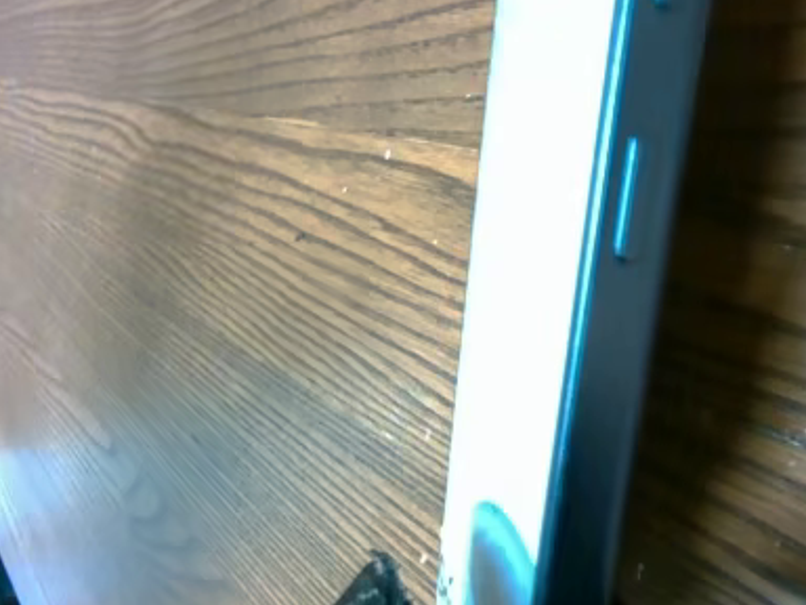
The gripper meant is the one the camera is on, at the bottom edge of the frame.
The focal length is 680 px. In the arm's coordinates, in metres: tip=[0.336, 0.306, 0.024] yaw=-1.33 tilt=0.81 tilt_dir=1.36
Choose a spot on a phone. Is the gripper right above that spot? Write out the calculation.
Phone: at (599, 34)
Going straight down, the gripper lands at: (496, 600)
Gap right in the picture ≈ 0.018 m
Gap up in the picture ≈ 0.070 m
Picture right, in the arm's axes = (cos(yaw), sin(yaw)) = (cos(-1.33), sin(-1.33)) = (0.238, -0.971)
Picture up, in the arm's axes = (-sin(yaw), cos(yaw)) = (0.971, 0.238)
Move = gap right * picture right + gap up * picture up = 0.018 * (0.238, -0.971) + 0.070 * (0.971, 0.238) = (0.072, -0.001) m
New position = tip + move = (0.336, 0.306) + (0.072, -0.001) = (0.408, 0.305) m
Distance to move = sqrt(0.072^2 + (-0.001)^2) = 0.072 m
Lined up (within 0.02 m)? 0.072 >= 0.02, so no
